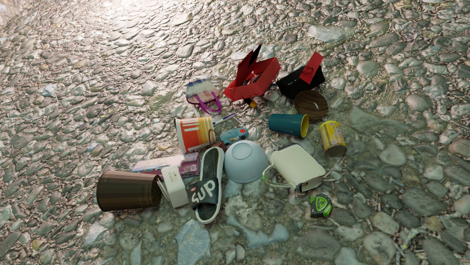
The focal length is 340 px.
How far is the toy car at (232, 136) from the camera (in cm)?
119.2
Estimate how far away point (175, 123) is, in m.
1.261
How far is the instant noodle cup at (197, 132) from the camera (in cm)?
117.9
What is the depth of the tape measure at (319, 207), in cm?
94.2
